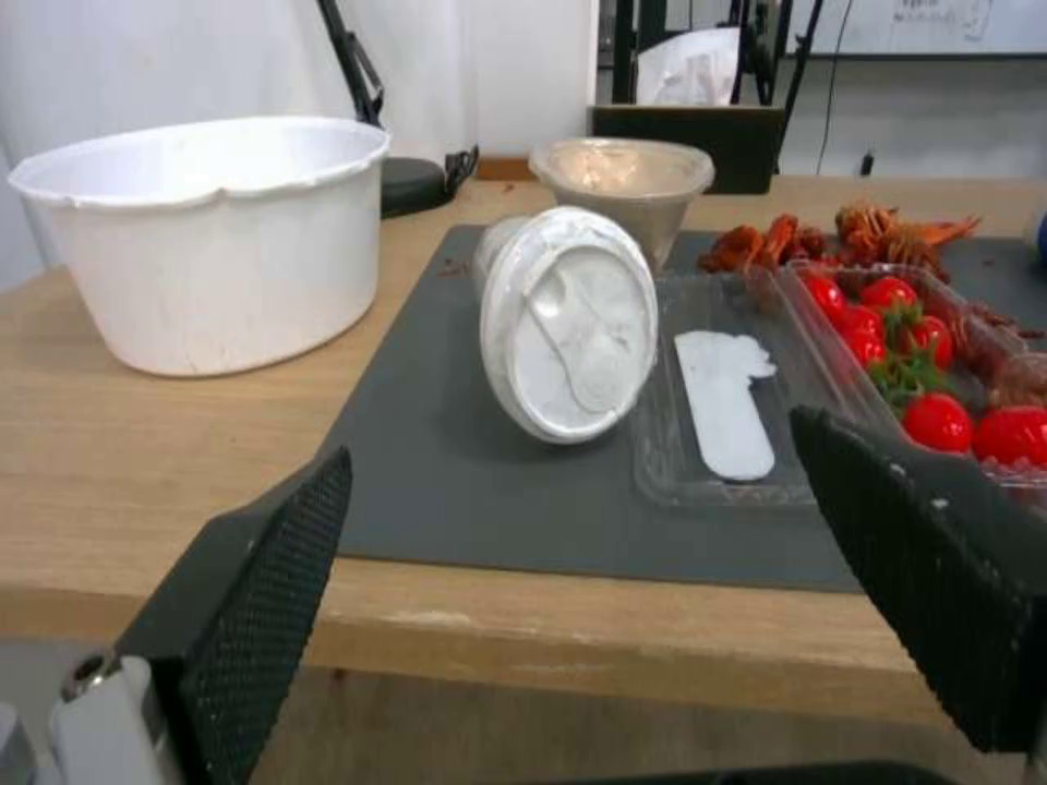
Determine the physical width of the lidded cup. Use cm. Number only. 8.4
